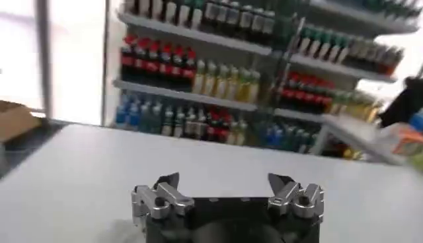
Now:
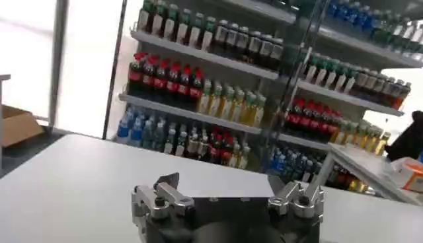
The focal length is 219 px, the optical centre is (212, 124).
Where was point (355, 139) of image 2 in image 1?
[349, 109]
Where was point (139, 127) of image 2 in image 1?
[135, 112]
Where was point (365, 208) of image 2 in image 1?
[357, 173]
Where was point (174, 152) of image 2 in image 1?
[172, 134]
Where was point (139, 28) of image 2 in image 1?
[125, 9]
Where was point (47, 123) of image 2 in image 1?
[43, 115]
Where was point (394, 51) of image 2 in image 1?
[386, 18]
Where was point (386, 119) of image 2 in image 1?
[379, 87]
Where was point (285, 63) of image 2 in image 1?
[278, 37]
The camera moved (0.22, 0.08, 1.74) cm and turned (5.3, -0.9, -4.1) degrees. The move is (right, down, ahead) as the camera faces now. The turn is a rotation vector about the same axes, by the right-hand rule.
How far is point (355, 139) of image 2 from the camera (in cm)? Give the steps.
In image 1: (349, 109)
Lens distortion: small
Corrected for the turn = (349, 109) rotated by (-5.3, 0.9, 4.1) degrees = (354, 139)
Disparity in x = 354 - 355 = -1 px, too small to triangulate
Depth ~ 149.6 cm
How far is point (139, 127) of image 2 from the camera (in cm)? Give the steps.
In image 1: (135, 112)
Lens distortion: small
Corrected for the turn = (135, 112) rotated by (-5.3, 0.9, 4.1) degrees = (139, 127)
Disparity in x = 139 - 139 = 0 px, too small to triangulate
Depth ~ 129.8 cm
